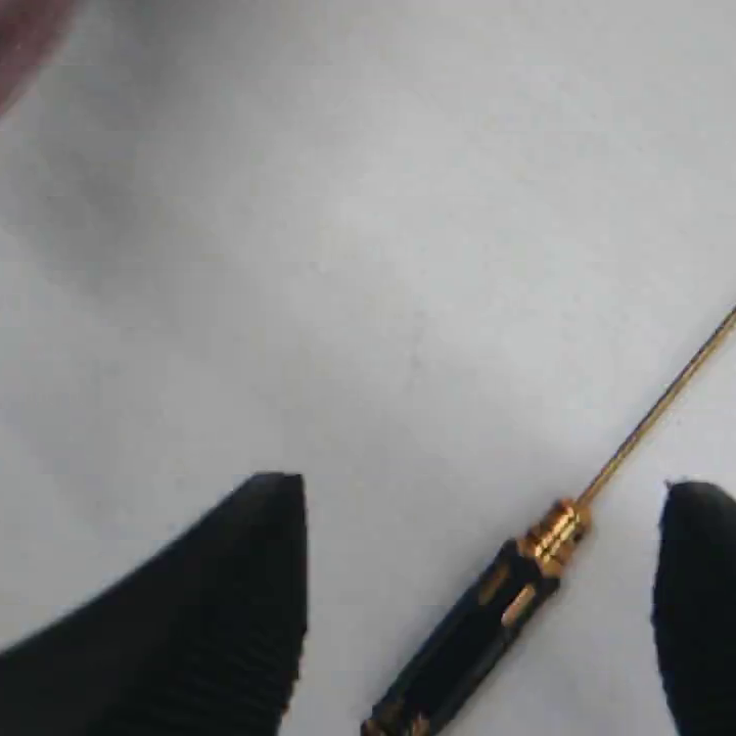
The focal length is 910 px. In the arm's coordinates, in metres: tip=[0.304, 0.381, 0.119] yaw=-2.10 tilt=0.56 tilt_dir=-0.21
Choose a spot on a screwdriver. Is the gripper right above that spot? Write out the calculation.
Screwdriver: pixel (514, 594)
Where the gripper would land: (561, 517)
Gap right in the image ≈ -0.012 m
Gap up in the image ≈ -0.021 m
Image right, in the arm's axes = (cos(yaw), sin(yaw)) = (cos(-2.10), sin(-2.10)) = (-0.505, -0.863)
Image up, in the arm's axes = (-sin(yaw), cos(yaw)) = (0.863, -0.505)
Move = gap right · image right + gap up · image up = -0.012 · (-0.505, -0.863) + (-0.021) · (0.863, -0.505) = (-0.012, 0.021) m
Goal = tip + move = (0.304, 0.381) + (-0.012, 0.021) = (0.292, 0.402) m
Length of the move = √((-0.012)² + 0.021²) = 0.024 m
Lined up (within 0.02 m)? 0.024 ≥ 0.02, so no
